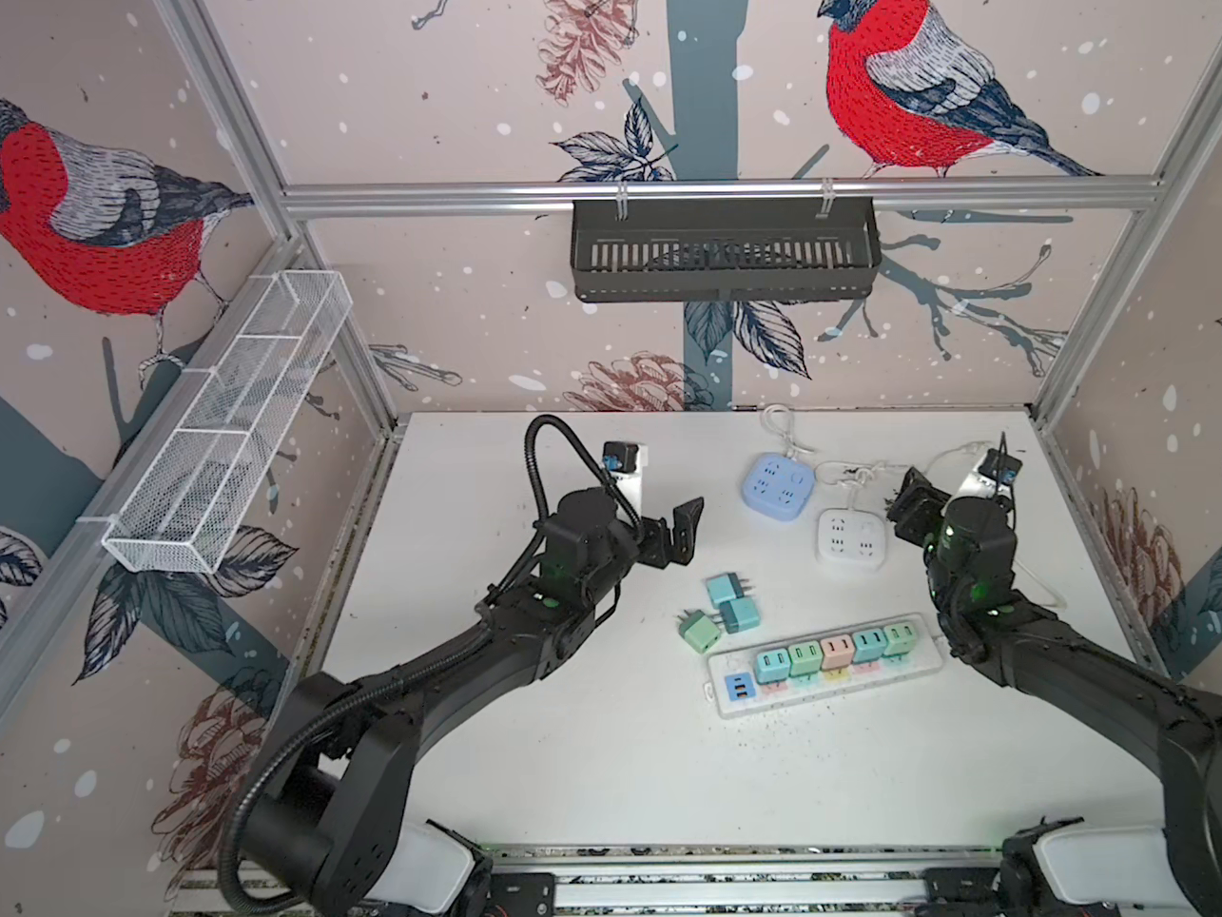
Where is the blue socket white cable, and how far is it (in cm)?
(789, 445), 116.5 cm
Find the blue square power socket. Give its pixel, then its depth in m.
(774, 484), 1.089 m
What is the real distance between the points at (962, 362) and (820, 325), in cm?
26.8
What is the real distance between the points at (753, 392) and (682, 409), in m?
0.13
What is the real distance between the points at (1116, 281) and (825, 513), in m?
0.56
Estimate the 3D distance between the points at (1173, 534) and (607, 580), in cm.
78.5
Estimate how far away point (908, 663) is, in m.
0.90
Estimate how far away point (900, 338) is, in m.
1.17
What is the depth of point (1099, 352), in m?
1.12
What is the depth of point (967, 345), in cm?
117.3
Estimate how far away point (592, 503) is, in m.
0.67
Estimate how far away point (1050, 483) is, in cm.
113.4
